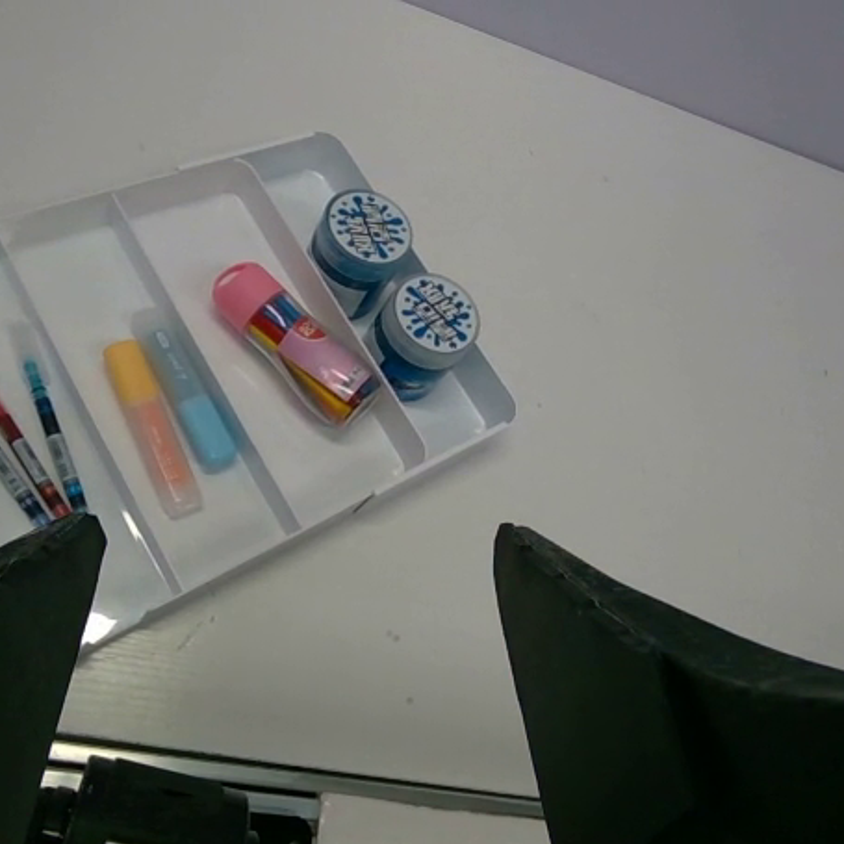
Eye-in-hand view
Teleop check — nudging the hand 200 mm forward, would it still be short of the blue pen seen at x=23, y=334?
Yes.
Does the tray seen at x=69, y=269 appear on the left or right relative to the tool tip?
left
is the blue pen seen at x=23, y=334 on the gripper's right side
No.
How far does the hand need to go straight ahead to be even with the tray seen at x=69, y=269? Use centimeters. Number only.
32.4
